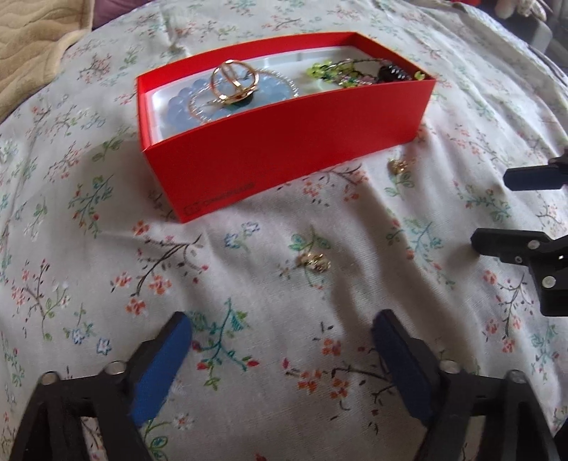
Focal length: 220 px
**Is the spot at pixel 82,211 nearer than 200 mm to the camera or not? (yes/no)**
yes

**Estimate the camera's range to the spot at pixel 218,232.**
139 mm

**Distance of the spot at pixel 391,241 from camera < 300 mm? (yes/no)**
yes

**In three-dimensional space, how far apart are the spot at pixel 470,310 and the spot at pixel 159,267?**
172 mm

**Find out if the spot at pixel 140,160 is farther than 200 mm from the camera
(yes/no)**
no

